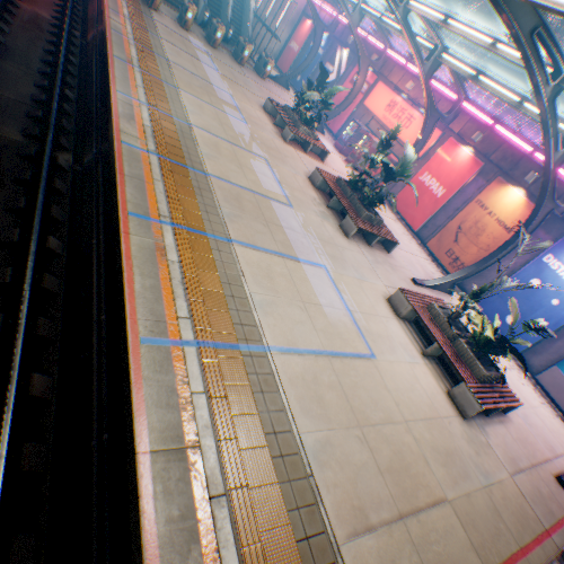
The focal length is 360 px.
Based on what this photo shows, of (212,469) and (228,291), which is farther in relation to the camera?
(228,291)

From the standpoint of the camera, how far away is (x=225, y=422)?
5.18 meters

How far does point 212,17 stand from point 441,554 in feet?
111

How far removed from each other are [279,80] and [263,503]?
29.5 m

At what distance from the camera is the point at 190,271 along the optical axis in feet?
22.9

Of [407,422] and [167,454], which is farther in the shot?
[407,422]

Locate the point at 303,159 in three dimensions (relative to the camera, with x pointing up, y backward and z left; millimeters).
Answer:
(5893, -17297, -1038)

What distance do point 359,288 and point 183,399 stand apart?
706 cm

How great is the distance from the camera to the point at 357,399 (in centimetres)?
722

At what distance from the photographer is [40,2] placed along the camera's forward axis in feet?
49.8

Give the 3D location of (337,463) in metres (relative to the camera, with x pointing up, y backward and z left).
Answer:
(-2.91, -5.85, -0.89)

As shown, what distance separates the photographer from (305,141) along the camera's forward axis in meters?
18.4

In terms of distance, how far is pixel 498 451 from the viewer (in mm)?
9013

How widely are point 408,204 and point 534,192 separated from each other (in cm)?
577

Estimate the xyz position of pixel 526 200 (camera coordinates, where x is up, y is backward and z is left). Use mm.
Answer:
(3426, -15144, -10179)

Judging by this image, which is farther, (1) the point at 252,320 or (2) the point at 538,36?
(2) the point at 538,36

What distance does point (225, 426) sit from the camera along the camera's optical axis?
5.14 m

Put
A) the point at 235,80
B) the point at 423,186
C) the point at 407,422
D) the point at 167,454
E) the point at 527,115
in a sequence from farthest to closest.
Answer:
the point at 235,80 → the point at 423,186 → the point at 527,115 → the point at 407,422 → the point at 167,454

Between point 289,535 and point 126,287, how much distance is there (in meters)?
4.27

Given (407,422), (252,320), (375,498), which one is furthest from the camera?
(407,422)

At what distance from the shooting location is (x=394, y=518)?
18.9 feet

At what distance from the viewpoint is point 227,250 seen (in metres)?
8.22

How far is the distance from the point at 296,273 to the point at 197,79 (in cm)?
1213
